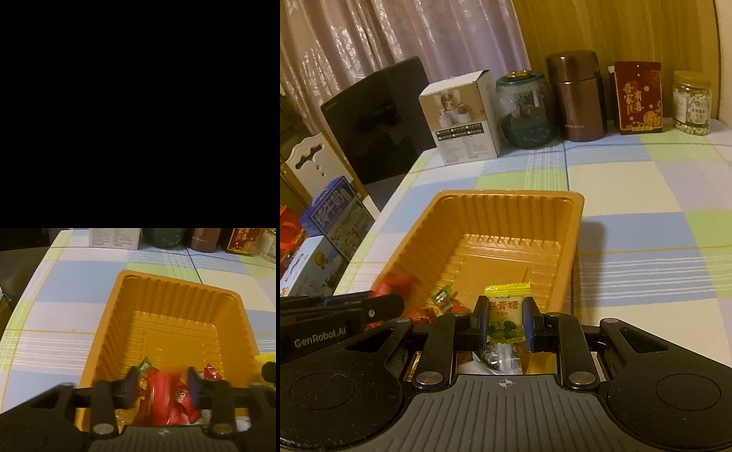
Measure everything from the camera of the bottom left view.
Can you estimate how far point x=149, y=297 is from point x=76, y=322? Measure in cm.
12.9

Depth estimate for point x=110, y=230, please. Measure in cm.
44.9

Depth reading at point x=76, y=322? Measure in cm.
32.6

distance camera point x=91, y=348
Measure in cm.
22.0

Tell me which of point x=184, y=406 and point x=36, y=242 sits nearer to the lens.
point x=184, y=406

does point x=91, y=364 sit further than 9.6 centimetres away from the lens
Yes.

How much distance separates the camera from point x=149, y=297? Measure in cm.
33.4

